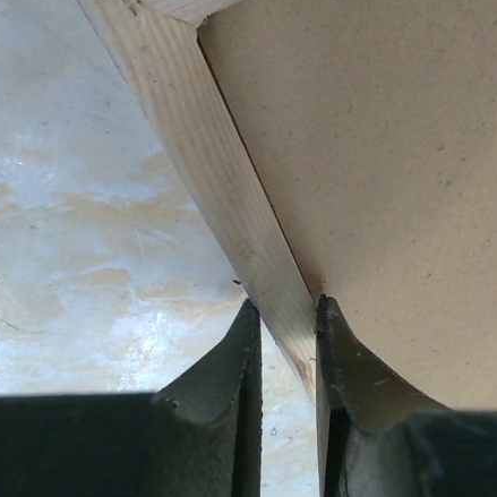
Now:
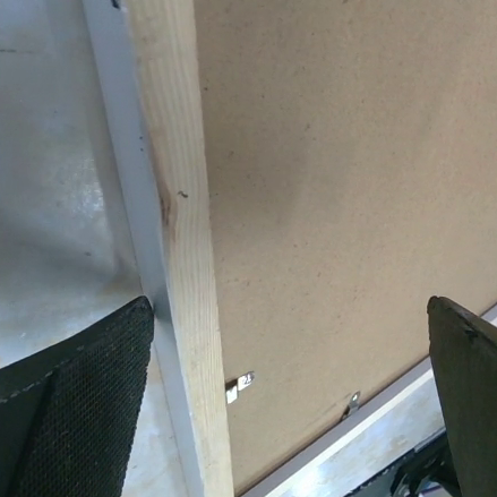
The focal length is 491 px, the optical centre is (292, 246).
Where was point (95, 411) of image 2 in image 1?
on the gripper
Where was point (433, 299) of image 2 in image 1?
moved
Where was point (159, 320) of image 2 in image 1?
moved
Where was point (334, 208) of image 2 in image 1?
[449, 185]
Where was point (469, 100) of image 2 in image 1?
out of view
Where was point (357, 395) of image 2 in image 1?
hidden
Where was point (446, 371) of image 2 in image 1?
on the gripper
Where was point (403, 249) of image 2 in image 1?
out of view
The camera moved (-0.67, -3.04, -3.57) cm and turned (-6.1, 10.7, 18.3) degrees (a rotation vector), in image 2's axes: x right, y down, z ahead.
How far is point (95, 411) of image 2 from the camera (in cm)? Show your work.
Match in image 1: it moves with the camera, so can't triangulate
Depth by eye ~ 10.1 cm
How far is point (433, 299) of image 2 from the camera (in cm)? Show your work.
Match in image 1: it moved, so can't triangulate
Depth by eye ~ 15.0 cm
